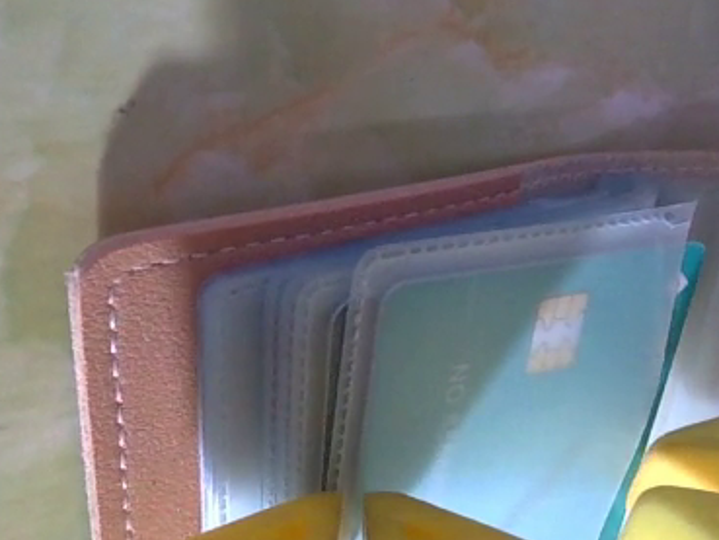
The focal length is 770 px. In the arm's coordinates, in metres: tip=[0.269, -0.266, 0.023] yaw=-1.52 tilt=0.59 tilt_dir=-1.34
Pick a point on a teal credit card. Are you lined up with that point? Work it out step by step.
Teal credit card: pixel (515, 379)
Spot straight below the gripper: (353, 482)
Gap right in the image ≈ 0.022 m
Gap up in the image ≈ 0.010 m
Image right, in the arm's axes = (cos(yaw), sin(yaw)) = (cos(-1.52), sin(-1.52)) = (0.051, -0.999)
Image up, in the arm's axes = (-sin(yaw), cos(yaw)) = (0.999, 0.051)
Move = gap right × image right + gap up × image up = 0.022 × (0.051, -0.999) + 0.010 × (0.999, 0.051) = (0.011, -0.021) m
New position = tip + move = (0.269, -0.266) + (0.011, -0.021) = (0.280, -0.287) m
Length of the move = √(0.011² + (-0.021)²) = 0.024 m
Lined up (within 0.02 m)? 0.024 ≥ 0.02, so no
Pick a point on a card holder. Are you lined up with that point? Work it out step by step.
Card holder: pixel (139, 281)
Spot straight below the gripper: (353, 482)
Gap right in the image ≈ -0.021 m
Gap up in the image ≈ 0.030 m
Image right, in the arm's axes = (cos(yaw), sin(yaw)) = (cos(-1.52), sin(-1.52)) = (0.051, -0.999)
Image up, in the arm's axes = (-sin(yaw), cos(yaw)) = (0.999, 0.051)
Move = gap right × image right + gap up × image up = -0.021 × (0.051, -0.999) + 0.030 × (0.999, 0.051) = (0.029, 0.023) m
New position = tip + move = (0.269, -0.266) + (0.029, 0.023) = (0.298, -0.243) m
Length of the move = √(0.029² + 0.023²) = 0.037 m
Lined up (within 0.02 m)? 0.037 ≥ 0.02, so no
